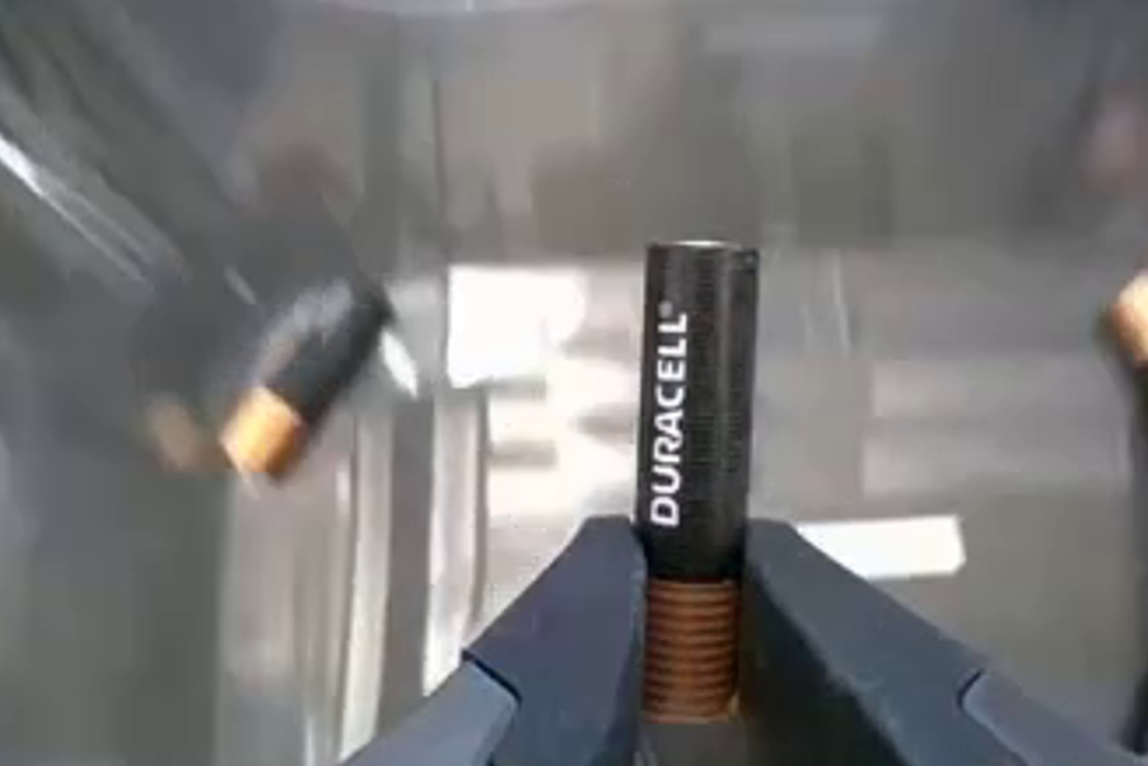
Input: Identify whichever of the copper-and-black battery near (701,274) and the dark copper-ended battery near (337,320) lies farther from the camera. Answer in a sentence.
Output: Between the copper-and-black battery near (701,274) and the dark copper-ended battery near (337,320), the one lying at greater depth is the dark copper-ended battery.
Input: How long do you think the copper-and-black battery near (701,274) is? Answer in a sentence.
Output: The actual length of the copper-and-black battery near (701,274) is close to 4.1 cm.
